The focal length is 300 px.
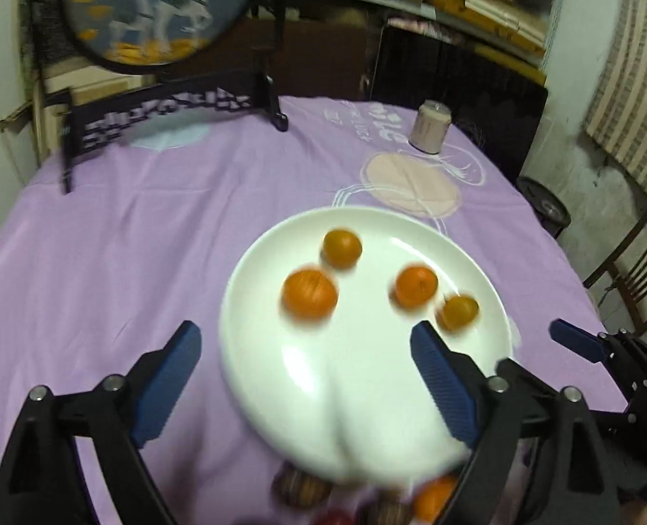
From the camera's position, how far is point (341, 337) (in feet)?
0.796

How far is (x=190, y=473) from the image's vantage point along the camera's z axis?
151mm

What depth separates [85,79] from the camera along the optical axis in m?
0.705

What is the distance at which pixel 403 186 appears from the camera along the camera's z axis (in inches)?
16.12

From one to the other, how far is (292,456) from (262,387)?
54 millimetres

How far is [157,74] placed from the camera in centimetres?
32.5

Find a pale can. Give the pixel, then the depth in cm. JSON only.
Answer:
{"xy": [431, 133], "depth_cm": 47.5}

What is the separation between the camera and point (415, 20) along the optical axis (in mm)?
894

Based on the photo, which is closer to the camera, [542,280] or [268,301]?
[268,301]

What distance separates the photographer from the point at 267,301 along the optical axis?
24.4 cm

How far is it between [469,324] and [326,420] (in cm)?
15.0

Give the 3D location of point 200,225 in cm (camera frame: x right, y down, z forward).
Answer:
(-13.1, -3.9, 29.5)

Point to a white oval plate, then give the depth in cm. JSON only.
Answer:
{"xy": [367, 399], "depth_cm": 21.1}

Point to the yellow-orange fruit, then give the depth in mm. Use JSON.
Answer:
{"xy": [459, 313], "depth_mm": 242}

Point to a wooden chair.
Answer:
[636, 274]

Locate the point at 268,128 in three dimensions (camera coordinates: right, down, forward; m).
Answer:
(-0.095, -0.234, 0.473)

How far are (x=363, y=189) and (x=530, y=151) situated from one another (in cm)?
158.1

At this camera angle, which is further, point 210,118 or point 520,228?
point 210,118

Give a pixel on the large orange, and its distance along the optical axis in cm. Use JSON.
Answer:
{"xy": [310, 296], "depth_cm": 22.5}

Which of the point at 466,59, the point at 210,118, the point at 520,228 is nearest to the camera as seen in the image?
the point at 520,228

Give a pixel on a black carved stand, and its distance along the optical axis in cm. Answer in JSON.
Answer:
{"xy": [161, 97], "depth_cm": 36.2}

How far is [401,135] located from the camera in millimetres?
536

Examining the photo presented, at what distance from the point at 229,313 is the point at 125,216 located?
7.62 inches
